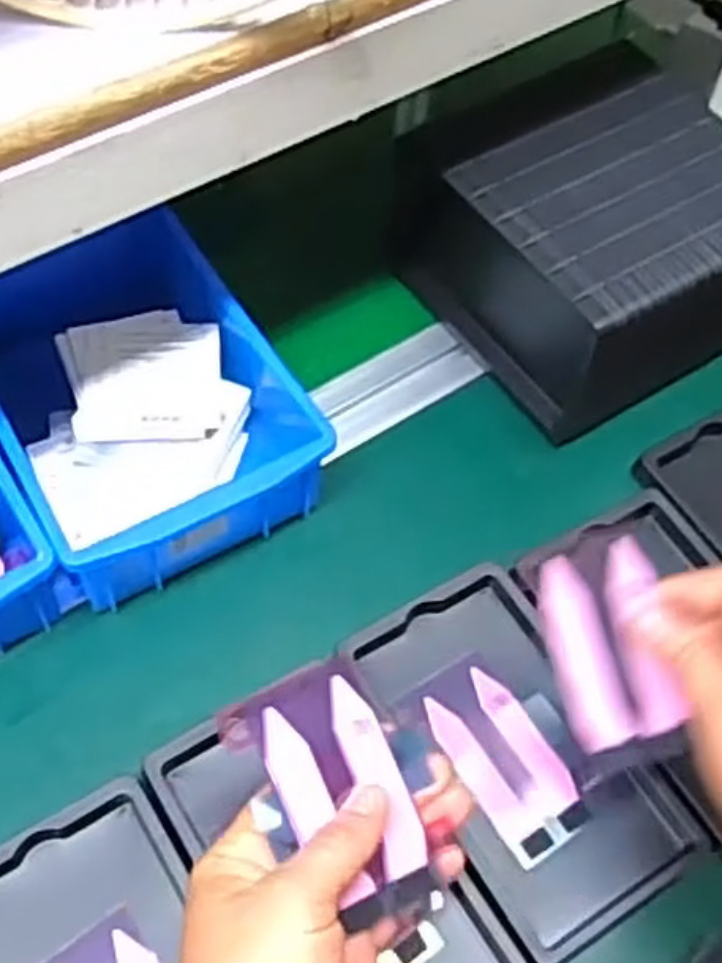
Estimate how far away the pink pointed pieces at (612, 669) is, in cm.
40.9
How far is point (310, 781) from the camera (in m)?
0.372
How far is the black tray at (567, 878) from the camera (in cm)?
46.9
